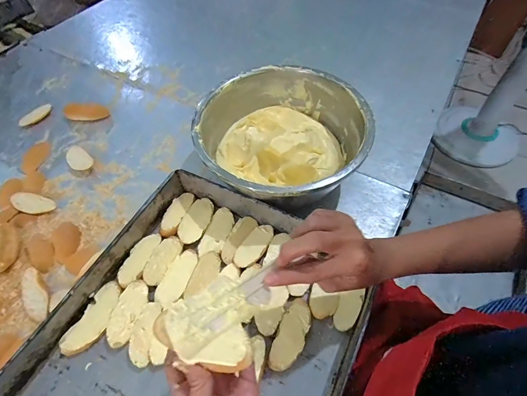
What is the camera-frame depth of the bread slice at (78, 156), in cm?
61.8
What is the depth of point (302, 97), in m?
0.486
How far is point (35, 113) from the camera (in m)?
0.693
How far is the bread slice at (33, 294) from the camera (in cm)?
46.2
